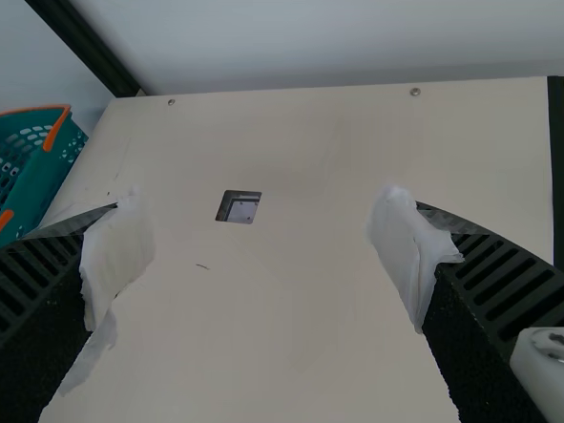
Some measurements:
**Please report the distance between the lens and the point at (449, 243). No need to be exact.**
8 cm

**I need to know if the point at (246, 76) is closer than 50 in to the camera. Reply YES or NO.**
YES

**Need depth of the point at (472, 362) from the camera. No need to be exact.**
7 cm

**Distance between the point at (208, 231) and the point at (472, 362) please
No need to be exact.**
49 cm

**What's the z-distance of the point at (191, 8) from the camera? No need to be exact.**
60 cm

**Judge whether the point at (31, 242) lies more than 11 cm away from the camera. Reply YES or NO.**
NO

